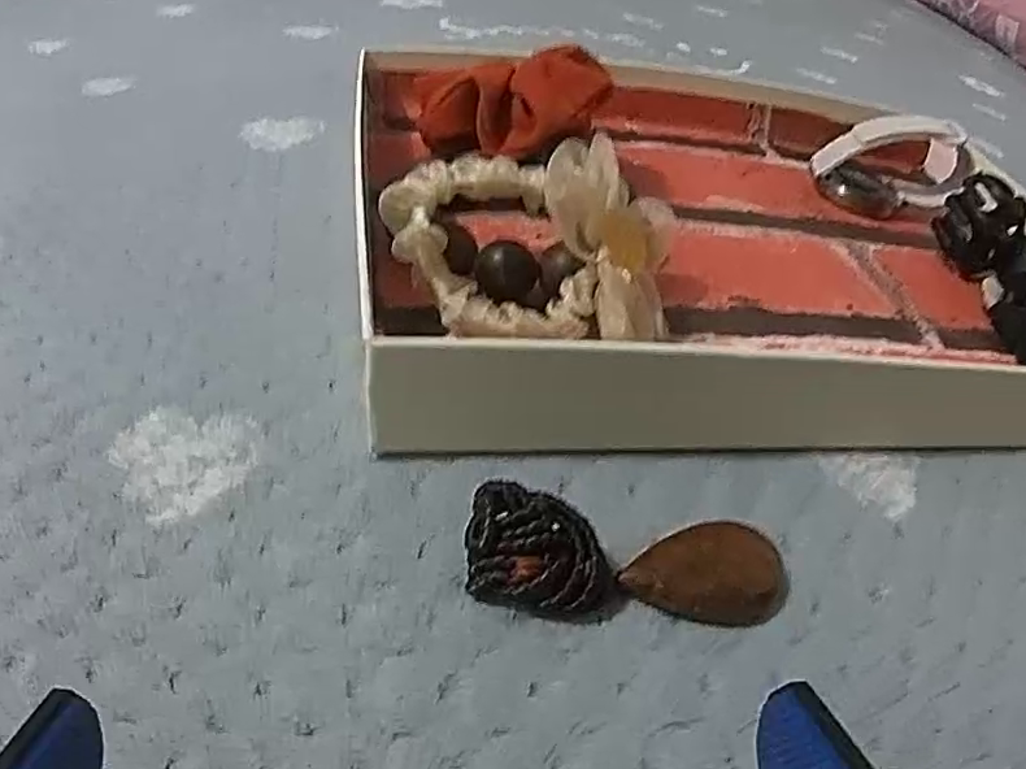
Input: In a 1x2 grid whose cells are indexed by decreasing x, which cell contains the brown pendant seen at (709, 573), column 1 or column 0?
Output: column 0
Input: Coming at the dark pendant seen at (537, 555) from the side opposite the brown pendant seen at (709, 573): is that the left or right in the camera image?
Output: left
